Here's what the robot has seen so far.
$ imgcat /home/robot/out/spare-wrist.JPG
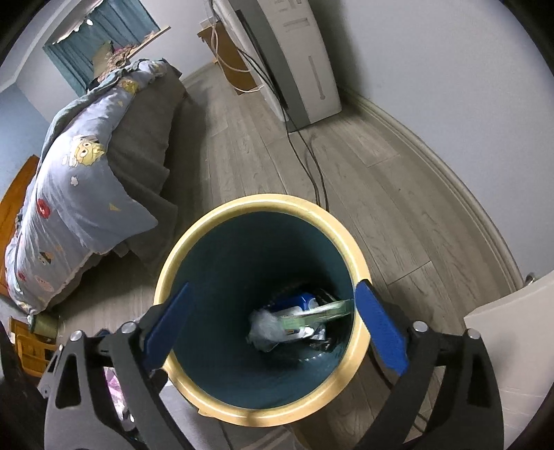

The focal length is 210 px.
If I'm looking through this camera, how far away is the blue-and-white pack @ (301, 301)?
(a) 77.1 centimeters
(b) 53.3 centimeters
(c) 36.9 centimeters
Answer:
(c) 36.9 centimeters
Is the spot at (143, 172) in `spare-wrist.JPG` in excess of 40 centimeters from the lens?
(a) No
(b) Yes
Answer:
(b) Yes
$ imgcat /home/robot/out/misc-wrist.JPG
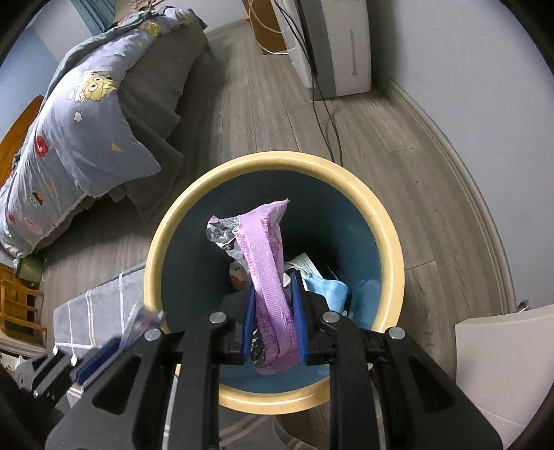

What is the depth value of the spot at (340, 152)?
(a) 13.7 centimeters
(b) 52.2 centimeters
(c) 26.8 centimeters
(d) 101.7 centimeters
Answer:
(b) 52.2 centimeters
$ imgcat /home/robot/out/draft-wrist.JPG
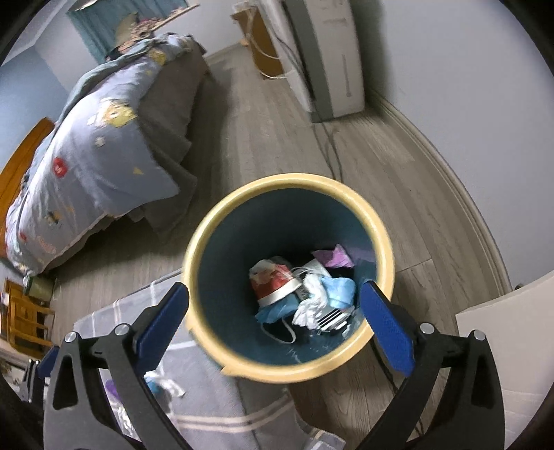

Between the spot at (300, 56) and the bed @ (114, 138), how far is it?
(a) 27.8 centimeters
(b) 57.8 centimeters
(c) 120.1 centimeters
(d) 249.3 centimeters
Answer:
(b) 57.8 centimeters
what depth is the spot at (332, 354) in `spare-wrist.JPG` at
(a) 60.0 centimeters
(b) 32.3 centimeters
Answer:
(b) 32.3 centimeters
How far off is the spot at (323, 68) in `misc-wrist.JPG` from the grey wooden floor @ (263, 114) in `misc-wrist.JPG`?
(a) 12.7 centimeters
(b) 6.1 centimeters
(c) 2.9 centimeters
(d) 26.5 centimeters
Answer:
(d) 26.5 centimeters
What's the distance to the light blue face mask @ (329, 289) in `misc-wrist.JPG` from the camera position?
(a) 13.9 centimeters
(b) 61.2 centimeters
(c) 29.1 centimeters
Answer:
(c) 29.1 centimeters
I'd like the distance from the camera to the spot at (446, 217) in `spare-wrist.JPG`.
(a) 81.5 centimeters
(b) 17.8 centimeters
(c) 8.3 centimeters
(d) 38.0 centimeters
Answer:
(d) 38.0 centimeters
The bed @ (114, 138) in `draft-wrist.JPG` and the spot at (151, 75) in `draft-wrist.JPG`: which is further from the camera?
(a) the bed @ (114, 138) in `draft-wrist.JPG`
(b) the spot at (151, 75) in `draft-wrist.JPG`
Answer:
(b) the spot at (151, 75) in `draft-wrist.JPG`
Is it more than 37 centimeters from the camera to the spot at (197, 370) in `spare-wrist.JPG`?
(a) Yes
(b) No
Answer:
(b) No
